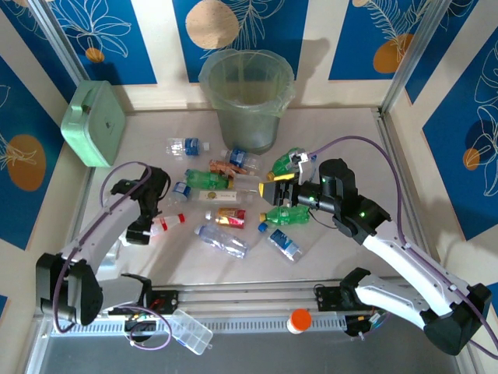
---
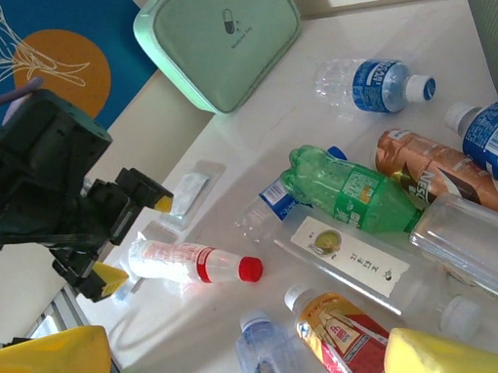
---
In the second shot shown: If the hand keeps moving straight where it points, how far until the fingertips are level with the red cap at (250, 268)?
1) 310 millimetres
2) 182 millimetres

1

